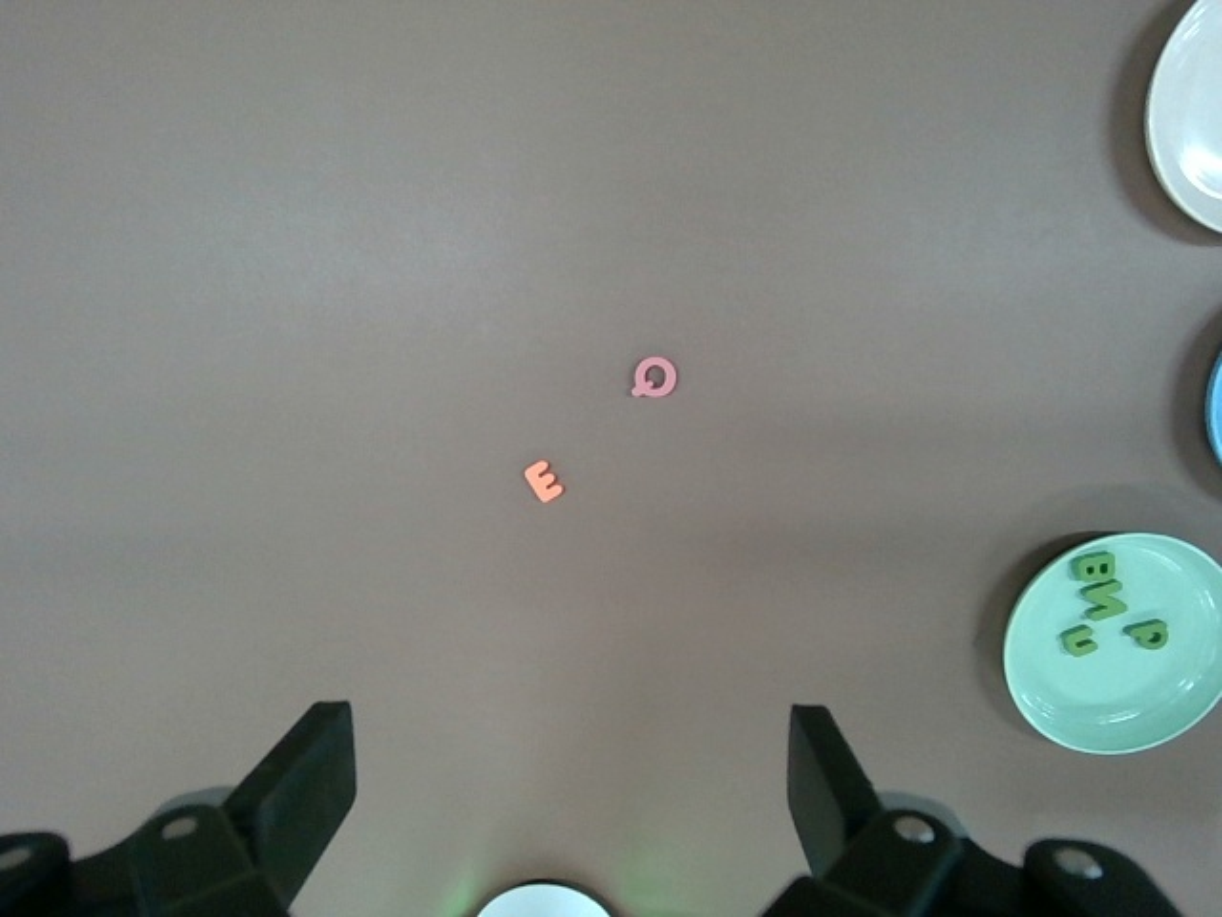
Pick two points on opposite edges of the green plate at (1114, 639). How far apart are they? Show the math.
True span ≈ 19.4 cm
Opposite edges: (1113, 535), (1113, 753)
Span in the image = 753 - 535 = 218 px
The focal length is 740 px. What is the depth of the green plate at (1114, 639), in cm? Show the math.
Depth = focal length * true span / span in the image = 740 * 19.4 / 218 = 65.9 cm
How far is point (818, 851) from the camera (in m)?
0.126
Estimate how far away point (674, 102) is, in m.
0.563
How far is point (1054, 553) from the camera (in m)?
0.629
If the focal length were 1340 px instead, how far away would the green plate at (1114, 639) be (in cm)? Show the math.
Depth = focal length * true span / span in the image = 1340 * 19.4 / 218 = 119.2 cm
